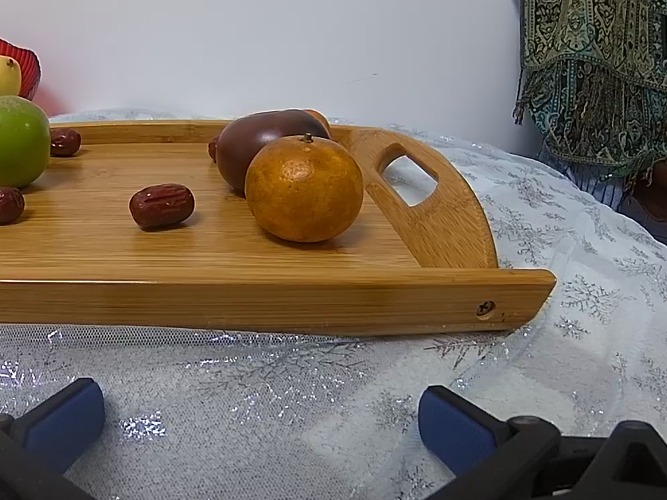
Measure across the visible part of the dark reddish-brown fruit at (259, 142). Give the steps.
Actual size: about 5.9 cm
Opposite edges: (219, 170), (307, 111)
Apparent size = sqrt((307 - 219)^2 + (170 - 111)^2) = 106 px
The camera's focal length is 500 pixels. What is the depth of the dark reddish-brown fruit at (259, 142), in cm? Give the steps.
Depth = focal length * actual size / apparent size = 500 * 5.9 / 106 = 27.8 cm
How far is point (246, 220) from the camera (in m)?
0.26
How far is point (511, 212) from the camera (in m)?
0.32
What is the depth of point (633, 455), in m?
0.07
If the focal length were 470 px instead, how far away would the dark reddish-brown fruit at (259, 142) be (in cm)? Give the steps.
Depth = focal length * actual size / apparent size = 470 * 5.9 / 106 = 26.2 cm
